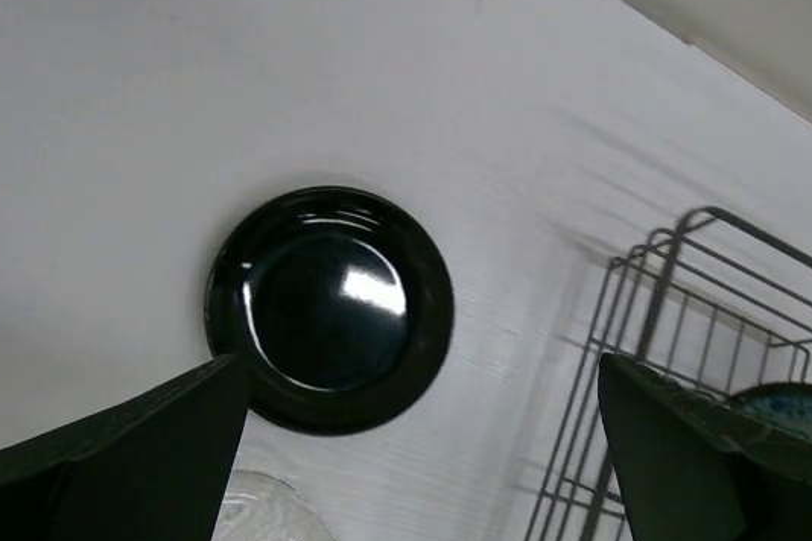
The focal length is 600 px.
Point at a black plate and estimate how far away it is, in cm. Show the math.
Location: (332, 286)
Opposite edges: (261, 208), (401, 410)
Size in the image = √((401 - 261)² + (410 - 208)²) = 246 px
Real size ≈ 14.8 cm
Distance = focal length × real size / size in the image = 600 × 14.8 / 246 = 36.1 cm
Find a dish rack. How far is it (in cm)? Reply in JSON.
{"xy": [723, 307], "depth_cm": 48.5}
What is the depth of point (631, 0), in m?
0.457
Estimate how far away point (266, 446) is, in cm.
35.8
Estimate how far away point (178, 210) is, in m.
0.343
